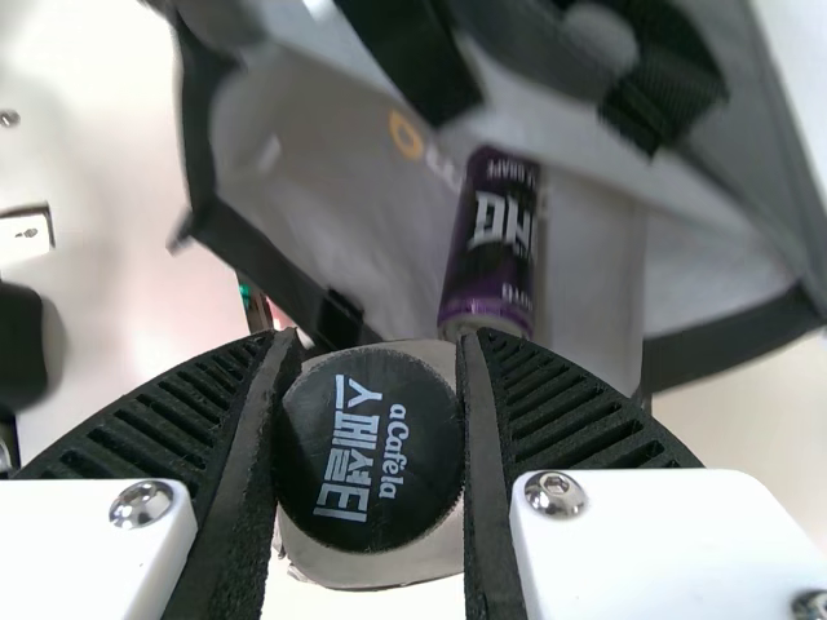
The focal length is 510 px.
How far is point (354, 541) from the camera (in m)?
0.089
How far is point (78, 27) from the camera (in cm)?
43.2
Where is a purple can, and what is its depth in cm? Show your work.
Position in the image: (489, 274)
Edge pixels: (452, 242), (535, 246)
Size in the image = √((535 − 452)² + (246 − 242)²) = 83 px
Physical size ≈ 5.2 cm
Depth = focal length × physical size / size in the image = 510 × 5.2 / 83 = 32.0 cm
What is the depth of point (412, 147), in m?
0.363
